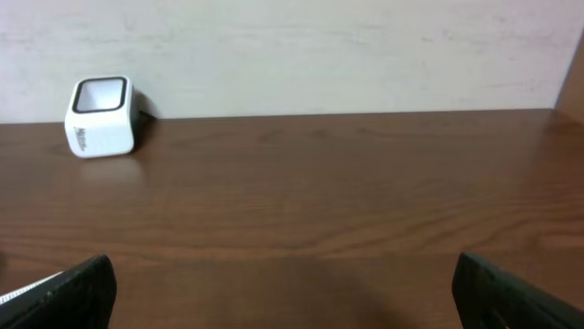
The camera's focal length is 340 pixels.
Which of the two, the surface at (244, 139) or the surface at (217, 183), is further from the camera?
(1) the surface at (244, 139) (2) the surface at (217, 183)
1
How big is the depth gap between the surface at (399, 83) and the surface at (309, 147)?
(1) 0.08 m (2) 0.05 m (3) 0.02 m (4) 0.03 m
1
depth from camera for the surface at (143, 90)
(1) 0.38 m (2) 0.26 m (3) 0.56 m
3
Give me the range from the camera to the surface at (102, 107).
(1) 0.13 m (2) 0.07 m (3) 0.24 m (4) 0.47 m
4
